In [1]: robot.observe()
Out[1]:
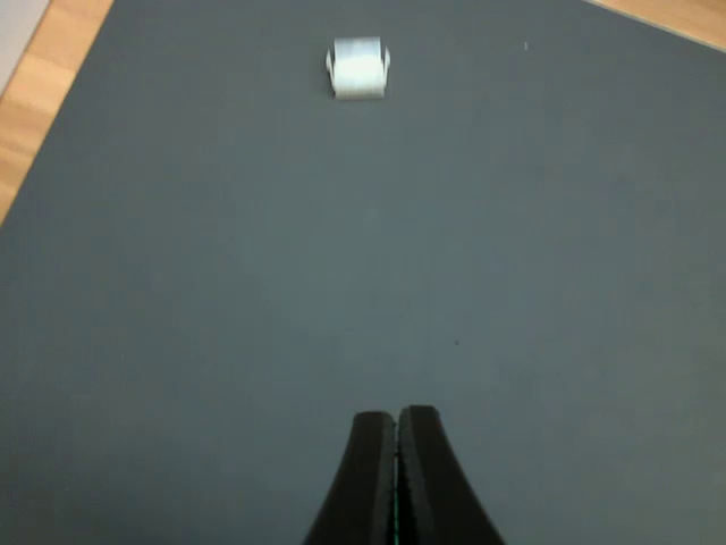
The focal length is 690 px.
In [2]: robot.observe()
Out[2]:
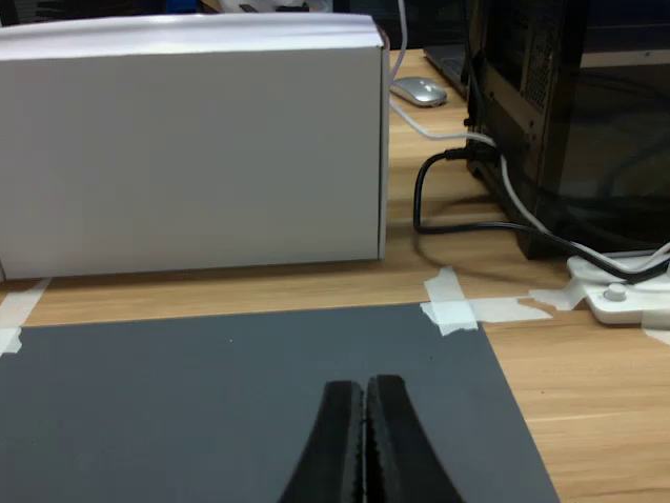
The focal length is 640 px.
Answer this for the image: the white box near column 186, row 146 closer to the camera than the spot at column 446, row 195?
yes
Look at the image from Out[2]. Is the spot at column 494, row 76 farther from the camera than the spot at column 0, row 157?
yes
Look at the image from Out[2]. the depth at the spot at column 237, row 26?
around 541 mm
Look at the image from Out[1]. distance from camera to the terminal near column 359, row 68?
around 334 mm
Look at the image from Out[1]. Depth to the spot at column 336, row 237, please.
around 332 mm
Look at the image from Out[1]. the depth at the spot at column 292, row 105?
around 344 mm
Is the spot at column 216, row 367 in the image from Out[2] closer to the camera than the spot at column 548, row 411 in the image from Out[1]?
no
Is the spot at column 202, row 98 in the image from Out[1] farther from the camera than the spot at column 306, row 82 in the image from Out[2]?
no
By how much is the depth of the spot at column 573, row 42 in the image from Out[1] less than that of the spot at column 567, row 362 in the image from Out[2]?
111 mm
